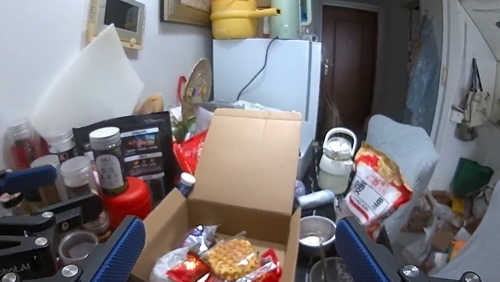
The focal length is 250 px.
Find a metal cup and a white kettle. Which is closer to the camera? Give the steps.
Metal cup: at (312, 236), depth ≈ 53.0 cm
White kettle: at (336, 167), depth ≈ 66.4 cm
Depths: 53.0 < 66.4
Closer to the camera: metal cup
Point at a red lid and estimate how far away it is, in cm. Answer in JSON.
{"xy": [127, 198], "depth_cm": 42.7}
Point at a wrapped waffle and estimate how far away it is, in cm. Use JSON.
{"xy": [232, 258], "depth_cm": 39.5}
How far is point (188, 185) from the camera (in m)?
0.54
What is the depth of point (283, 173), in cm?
53.1
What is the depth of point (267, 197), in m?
0.51
